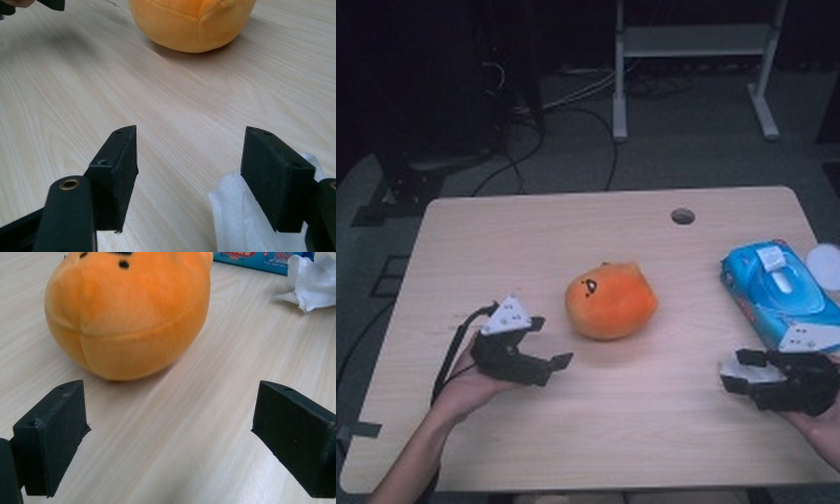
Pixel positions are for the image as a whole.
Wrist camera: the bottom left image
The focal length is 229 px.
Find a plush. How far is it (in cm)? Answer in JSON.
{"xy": [130, 310], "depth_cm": 14.0}
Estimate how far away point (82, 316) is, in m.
0.138
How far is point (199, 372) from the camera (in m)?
0.215
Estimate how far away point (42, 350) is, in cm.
22.3
